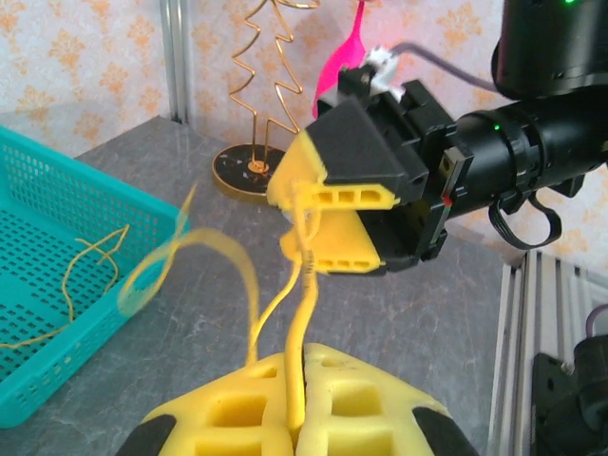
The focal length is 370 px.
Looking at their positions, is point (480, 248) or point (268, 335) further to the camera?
point (480, 248)

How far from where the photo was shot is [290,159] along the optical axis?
0.611 feet

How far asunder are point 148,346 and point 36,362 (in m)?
0.14

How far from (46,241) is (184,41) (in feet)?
1.47

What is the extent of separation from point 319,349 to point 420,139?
13.1 cm

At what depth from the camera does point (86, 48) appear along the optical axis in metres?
0.58

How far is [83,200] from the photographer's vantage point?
0.45 m

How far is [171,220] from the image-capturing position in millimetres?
404

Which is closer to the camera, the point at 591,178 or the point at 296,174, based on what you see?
the point at 296,174

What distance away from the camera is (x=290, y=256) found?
0.822 ft

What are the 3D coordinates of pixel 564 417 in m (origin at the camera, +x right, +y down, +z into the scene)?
(0.258, 0.183, 0.360)

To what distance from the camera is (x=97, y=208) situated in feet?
1.48

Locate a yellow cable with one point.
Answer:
[306,313]

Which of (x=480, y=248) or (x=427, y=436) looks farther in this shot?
(x=480, y=248)

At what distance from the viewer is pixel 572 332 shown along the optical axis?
19.81 inches

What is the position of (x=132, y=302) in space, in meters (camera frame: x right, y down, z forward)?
(-0.176, 0.078, 0.391)

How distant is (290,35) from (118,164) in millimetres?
352

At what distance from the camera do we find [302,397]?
0.220 feet
